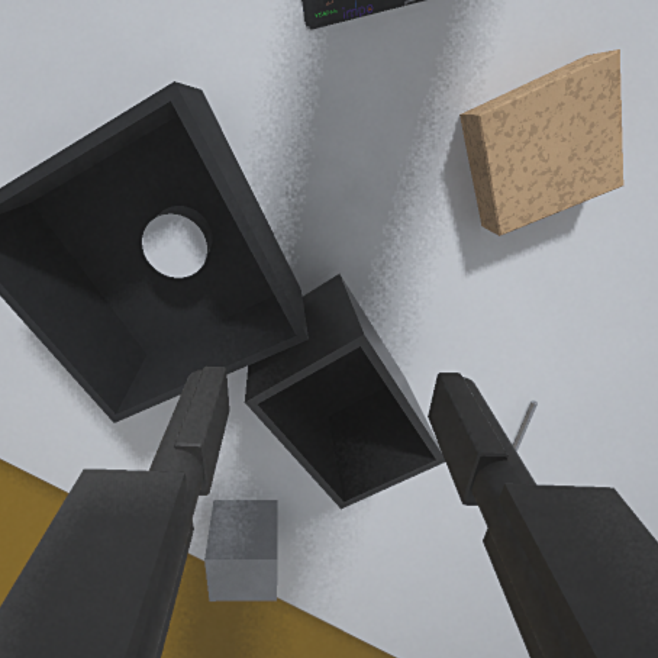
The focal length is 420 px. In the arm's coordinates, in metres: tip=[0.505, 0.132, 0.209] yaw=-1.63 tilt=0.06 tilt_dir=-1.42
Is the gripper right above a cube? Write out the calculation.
Cube: pixel (242, 551)
Going straight down, the gripper lands at: (302, 259)
Gap right in the image ≈ -0.042 m
Gap up in the image ≈ -0.206 m
Image right, in the arm's axes = (cos(yaw), sin(yaw)) = (cos(-1.63), sin(-1.63)) = (-0.059, -0.998)
Image up, in the arm's axes = (-sin(yaw), cos(yaw)) = (0.998, -0.059)
Move = gap right × image right + gap up × image up = -0.042 × (-0.059, -0.998) + (-0.206) × (0.998, -0.059) = (-0.203, 0.054) m
Target = tip + move = (0.505, 0.132) + (-0.203, 0.054) = (0.302, 0.186) m
Distance to move = √((-0.203)² + 0.054²) = 0.210 m
Lined up (within 0.02 m)? 0.210 ≥ 0.02, so no
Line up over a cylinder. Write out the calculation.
Cylinder: pixel (177, 241)
Going straight down, the gripper lands at: (302, 259)
Gap right in the image ≈ -0.066 m
Gap up in the image ≈ 0.018 m
Image right, in the arm's axes = (cos(yaw), sin(yaw)) = (cos(-1.63), sin(-1.63)) = (-0.059, -0.998)
Image up, in the arm's axes = (-sin(yaw), cos(yaw)) = (0.998, -0.059)
Move = gap right × image right + gap up × image up = -0.066 × (-0.059, -0.998) + 0.018 × (0.998, -0.059) = (0.022, 0.065) m
Target = tip + move = (0.505, 0.132) + (0.022, 0.065) = (0.527, 0.197) m
Distance to move = √(0.022² + 0.065²) = 0.069 m
Already lined up (within 0.02 m)? 0.069 ≥ 0.02, so no
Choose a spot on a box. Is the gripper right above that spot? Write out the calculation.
Box: pixel (547, 144)
Going straight down, the gripper lands at: (302, 259)
Gap right in the image ≈ 0.112 m
Gap up in the image ≈ 0.063 m
Image right, in the arm's axes = (cos(yaw), sin(yaw)) = (cos(-1.63), sin(-1.63)) = (-0.059, -0.998)
Image up, in the arm's axes = (-sin(yaw), cos(yaw)) = (0.998, -0.059)
Move = gap right × image right + gap up × image up = 0.112 × (-0.059, -0.998) + 0.063 × (0.998, -0.059) = (0.056, -0.115) m
Target = tip + move = (0.505, 0.132) + (0.056, -0.115) = (0.561, 0.017) m
Distance to move = √(0.056² + (-0.115)²) = 0.128 m
Lined up (within 0.02 m)? 0.128 ≥ 0.02, so no
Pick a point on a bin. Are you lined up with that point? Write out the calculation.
Bin: pixel (342, 402)
Going straight down, the gripper lands at: (302, 259)
Gap right in the image ≈ 0.031 m
Gap up in the image ≈ -0.102 m
Image right, in the arm's axes = (cos(yaw), sin(yaw)) = (cos(-1.63), sin(-1.63)) = (-0.059, -0.998)
Image up, in the arm's axes = (-sin(yaw), cos(yaw)) = (0.998, -0.059)
Move = gap right × image right + gap up × image up = 0.031 × (-0.059, -0.998) + (-0.102) × (0.998, -0.059) = (-0.104, -0.025) m
Target = tip + move = (0.505, 0.132) + (-0.104, -0.025) = (0.401, 0.107) m
Distance to move = √((-0.104)² + (-0.025)²) = 0.107 m
Lined up (within 0.02 m)? 0.107 ≥ 0.02, so no
